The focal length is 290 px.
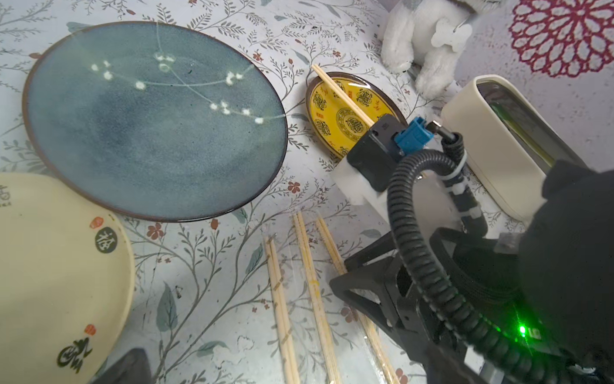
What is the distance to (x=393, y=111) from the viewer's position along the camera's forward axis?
1.375 ft

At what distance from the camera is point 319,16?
49.1cm

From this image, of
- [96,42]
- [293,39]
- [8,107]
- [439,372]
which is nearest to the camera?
[439,372]

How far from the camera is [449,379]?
0.268 ft

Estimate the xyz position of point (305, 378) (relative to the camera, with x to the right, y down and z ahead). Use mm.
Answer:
(-2, 129, 213)

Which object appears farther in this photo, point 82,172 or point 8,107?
point 8,107

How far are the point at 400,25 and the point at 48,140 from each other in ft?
1.55

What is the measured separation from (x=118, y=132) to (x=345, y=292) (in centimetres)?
22.2

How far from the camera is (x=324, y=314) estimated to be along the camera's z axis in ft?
0.79

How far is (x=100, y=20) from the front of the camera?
297 mm

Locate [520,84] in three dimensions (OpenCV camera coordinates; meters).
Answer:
(0.384, -0.181, 0.548)

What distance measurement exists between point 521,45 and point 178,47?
1.835ft

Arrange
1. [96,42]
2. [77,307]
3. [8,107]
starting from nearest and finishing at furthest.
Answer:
1. [77,307]
2. [8,107]
3. [96,42]

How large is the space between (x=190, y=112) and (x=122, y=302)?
0.544 ft

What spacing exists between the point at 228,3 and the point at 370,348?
1.397 feet

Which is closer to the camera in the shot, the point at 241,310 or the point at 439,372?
the point at 439,372

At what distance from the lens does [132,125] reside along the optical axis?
0.800 feet

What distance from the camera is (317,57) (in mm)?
428

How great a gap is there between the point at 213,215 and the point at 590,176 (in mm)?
209

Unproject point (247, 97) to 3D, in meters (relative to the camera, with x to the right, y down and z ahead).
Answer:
(-0.064, -0.093, 0.308)

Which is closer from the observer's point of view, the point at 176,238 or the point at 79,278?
the point at 79,278

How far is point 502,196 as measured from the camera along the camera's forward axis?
0.42m

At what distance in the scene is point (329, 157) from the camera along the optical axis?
0.34 m
